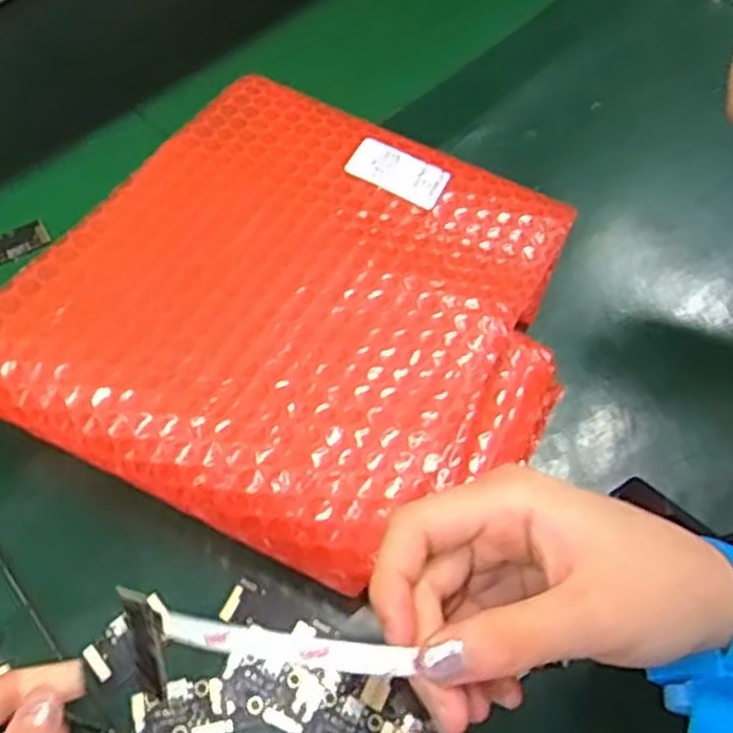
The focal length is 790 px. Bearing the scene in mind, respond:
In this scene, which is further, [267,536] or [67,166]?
[67,166]

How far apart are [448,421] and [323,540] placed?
0.075 metres

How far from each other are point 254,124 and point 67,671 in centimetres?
27.9

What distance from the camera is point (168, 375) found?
33.6 centimetres

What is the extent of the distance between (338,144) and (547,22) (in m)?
0.208

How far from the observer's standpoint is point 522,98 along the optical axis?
0.517m

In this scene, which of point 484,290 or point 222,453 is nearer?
point 222,453

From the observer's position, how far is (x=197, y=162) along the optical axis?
0.397 m

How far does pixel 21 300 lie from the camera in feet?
1.094

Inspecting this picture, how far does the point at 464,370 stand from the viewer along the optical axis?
36.4cm

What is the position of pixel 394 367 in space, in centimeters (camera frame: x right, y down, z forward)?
(1.2, -0.1, 36.0)

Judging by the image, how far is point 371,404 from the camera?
0.348 metres

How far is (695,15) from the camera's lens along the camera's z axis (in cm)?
57.3

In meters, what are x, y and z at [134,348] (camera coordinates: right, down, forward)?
(-0.100, -0.008, 0.338)

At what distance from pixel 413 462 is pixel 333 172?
0.543 ft

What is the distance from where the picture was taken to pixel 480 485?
0.263 meters

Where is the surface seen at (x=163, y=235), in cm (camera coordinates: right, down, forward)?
(-9.7, -6.3, 37.0)

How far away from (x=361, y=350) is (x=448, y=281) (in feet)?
0.196

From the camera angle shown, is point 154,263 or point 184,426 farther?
point 154,263

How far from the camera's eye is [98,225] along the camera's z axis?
1.200ft

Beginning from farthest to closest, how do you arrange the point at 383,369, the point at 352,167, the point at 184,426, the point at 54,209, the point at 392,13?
the point at 392,13 > the point at 54,209 > the point at 352,167 > the point at 383,369 > the point at 184,426

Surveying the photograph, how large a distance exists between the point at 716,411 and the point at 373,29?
1.461 feet

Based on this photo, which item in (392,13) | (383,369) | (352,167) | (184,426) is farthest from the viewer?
(392,13)
